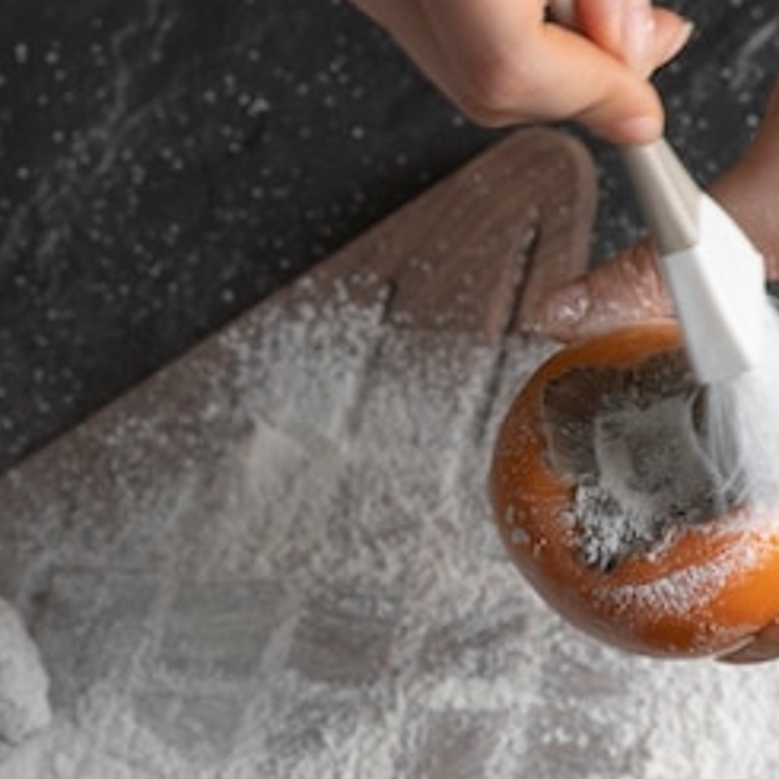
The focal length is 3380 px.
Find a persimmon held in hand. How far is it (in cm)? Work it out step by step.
Location: (647, 507)
Edges: (519, 392), (777, 618)
Apparent size = sqrt((777 - 519)^2 + (618 - 392)^2) = 343 px
Actual size ≈ 7.0 cm
Depth = focal length * actual size / apparent size = 3380 * 7.0 / 343 = 69.0 cm
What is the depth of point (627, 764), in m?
0.797
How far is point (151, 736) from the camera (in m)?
0.810
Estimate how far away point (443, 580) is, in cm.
81.3
